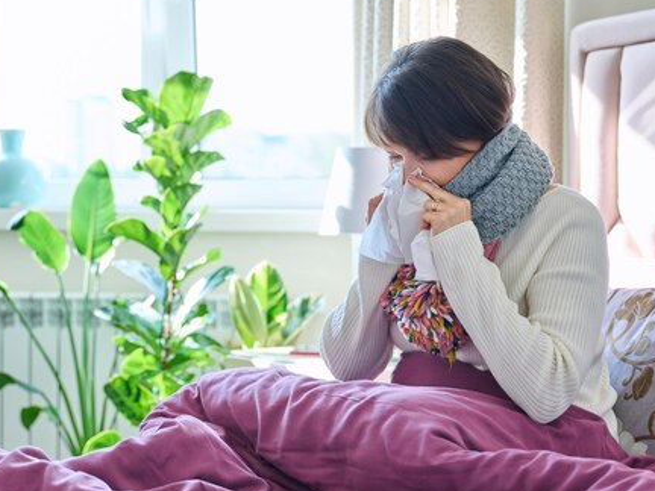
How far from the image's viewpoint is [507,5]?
10.4ft

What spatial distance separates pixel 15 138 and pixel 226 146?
66 cm

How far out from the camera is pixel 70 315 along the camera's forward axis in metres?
3.87

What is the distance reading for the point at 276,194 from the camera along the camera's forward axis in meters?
4.03

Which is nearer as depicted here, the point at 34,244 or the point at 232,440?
the point at 232,440

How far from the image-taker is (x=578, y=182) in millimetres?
2927

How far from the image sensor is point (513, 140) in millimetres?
1831

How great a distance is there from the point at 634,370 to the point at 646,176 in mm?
838

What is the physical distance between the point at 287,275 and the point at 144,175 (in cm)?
64

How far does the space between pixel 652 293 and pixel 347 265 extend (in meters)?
1.75

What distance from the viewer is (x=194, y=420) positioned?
1.67 metres

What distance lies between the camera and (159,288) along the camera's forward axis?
3.45m

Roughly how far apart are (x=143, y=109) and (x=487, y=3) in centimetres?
97

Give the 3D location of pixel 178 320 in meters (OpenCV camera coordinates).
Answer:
(-0.41, 0.21, 3.46)

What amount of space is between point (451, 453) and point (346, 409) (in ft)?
0.63

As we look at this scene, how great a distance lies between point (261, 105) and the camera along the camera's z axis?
159 inches

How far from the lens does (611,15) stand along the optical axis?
10.0 feet

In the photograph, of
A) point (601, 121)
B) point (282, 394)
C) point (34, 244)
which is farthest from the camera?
point (34, 244)

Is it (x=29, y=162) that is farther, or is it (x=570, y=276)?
(x=29, y=162)

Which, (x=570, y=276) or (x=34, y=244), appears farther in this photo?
(x=34, y=244)

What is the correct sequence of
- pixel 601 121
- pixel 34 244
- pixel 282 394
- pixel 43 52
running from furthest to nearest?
pixel 43 52 > pixel 34 244 > pixel 601 121 > pixel 282 394

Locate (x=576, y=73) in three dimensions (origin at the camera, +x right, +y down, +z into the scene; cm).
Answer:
(58, -40, 293)

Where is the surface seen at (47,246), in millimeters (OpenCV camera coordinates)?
(-768, 2, 3488)
